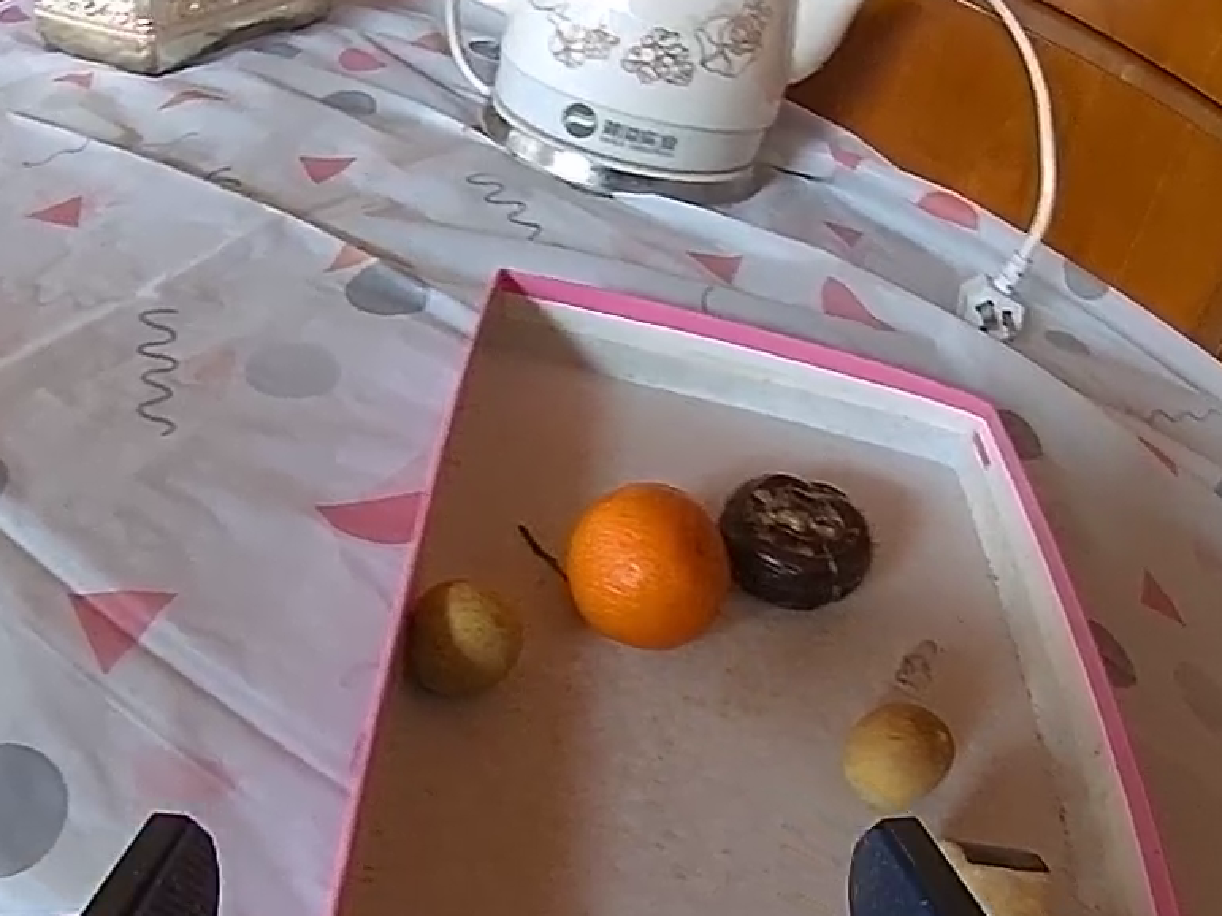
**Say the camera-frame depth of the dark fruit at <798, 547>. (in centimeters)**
About 25 cm.

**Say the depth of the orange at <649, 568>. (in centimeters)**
About 22 cm.

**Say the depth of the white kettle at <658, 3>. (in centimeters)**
About 39 cm.

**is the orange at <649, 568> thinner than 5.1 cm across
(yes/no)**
Yes.

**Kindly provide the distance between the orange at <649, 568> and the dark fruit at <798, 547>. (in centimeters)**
About 6 cm.

